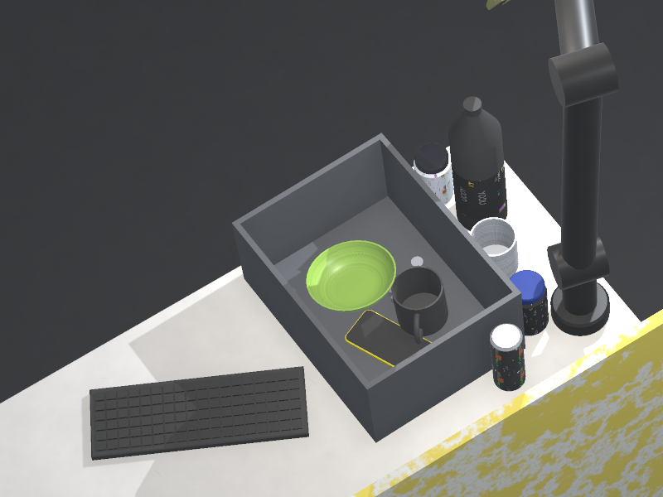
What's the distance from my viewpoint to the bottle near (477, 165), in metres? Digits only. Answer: 4.70
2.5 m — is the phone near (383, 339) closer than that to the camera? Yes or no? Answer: No
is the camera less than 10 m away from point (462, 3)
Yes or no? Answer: Yes
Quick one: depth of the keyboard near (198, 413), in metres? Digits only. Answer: 4.71
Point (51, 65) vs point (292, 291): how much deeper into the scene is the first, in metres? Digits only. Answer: 1.63
